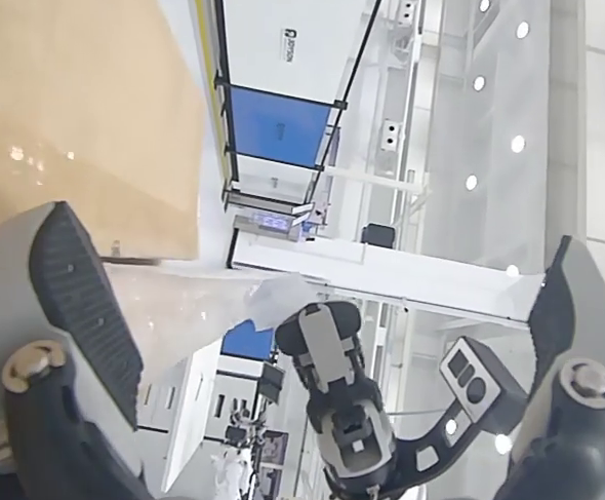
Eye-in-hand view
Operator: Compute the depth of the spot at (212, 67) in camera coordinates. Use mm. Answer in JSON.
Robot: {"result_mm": 3828}
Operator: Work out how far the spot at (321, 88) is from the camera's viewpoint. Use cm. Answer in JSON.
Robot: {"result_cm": 398.2}
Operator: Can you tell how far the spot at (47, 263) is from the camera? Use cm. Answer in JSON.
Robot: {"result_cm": 8.9}
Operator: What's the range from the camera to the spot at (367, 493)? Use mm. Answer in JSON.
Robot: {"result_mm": 349}
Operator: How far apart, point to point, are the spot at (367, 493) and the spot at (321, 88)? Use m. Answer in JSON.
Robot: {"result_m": 3.934}
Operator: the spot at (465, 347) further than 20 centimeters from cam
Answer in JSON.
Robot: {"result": true}
